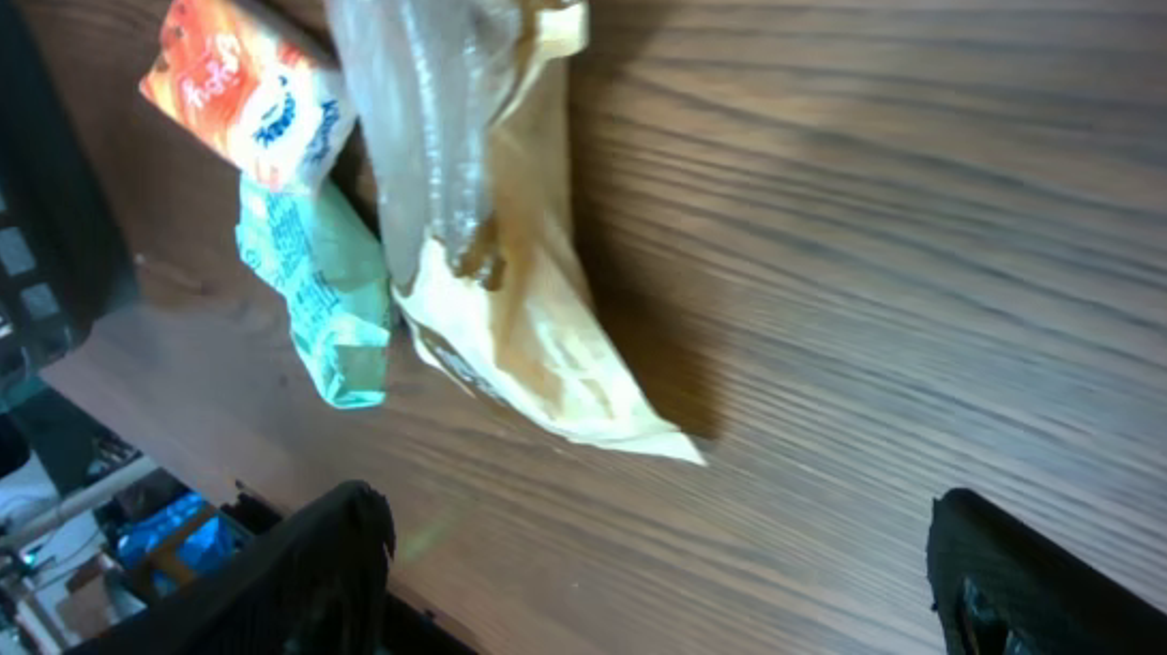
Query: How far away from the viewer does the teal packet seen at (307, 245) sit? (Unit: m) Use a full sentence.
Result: The teal packet seen at (307, 245) sits 0.258 meters from the camera.
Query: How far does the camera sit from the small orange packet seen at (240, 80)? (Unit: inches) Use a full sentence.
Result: The z-distance from the camera to the small orange packet seen at (240, 80) is 9.6 inches.
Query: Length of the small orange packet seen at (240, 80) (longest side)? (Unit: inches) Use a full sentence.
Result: Taking its longest dimension, the small orange packet seen at (240, 80) measures about 3.1 inches.
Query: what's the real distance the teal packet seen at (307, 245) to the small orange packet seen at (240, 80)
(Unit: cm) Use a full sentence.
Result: The vector from the teal packet seen at (307, 245) to the small orange packet seen at (240, 80) has a length of 6.2 centimeters.
